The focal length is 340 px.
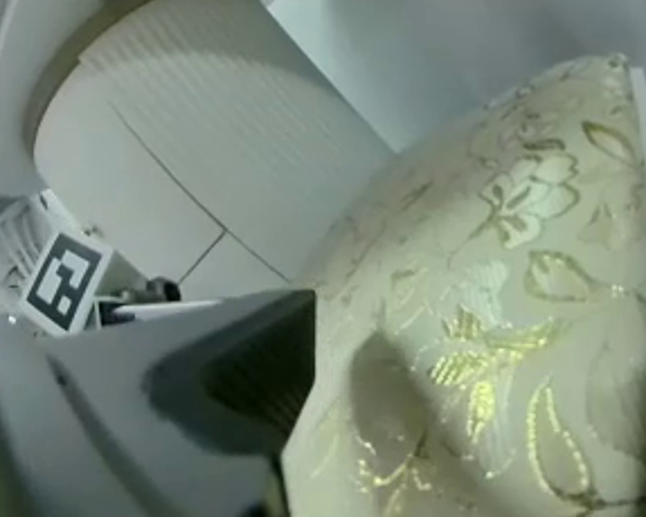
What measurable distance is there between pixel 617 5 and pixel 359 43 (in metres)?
0.52

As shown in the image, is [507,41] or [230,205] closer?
[230,205]

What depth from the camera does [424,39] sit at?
0.54 meters

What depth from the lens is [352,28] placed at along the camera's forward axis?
595mm

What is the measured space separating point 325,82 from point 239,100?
0.14 m

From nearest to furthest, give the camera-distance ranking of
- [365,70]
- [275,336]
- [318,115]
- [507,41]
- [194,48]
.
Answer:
[275,336], [194,48], [318,115], [507,41], [365,70]

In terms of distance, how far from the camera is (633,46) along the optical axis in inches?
13.18

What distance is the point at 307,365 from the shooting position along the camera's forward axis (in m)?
0.09

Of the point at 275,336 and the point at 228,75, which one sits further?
the point at 228,75

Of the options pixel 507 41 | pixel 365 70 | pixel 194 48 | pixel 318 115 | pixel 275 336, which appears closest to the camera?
pixel 275 336

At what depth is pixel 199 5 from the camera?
13.22 inches

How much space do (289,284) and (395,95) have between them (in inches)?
19.00

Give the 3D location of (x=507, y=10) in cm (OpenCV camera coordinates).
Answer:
(28.7, -42.0, 41.6)

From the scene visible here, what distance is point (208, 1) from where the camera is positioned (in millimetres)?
343

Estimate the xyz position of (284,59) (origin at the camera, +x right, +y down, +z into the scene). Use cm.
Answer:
(-6.4, -23.4, 39.5)

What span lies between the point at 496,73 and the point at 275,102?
432 mm

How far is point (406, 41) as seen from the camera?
0.56 metres

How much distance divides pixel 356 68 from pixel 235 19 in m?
0.37

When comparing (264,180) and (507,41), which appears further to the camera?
(507,41)

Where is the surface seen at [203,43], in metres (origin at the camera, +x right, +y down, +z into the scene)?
(-0.145, -0.208, 0.338)

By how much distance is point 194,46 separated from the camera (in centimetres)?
33.4

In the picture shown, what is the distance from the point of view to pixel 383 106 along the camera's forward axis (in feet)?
2.30

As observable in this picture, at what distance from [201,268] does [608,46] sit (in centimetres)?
70.5
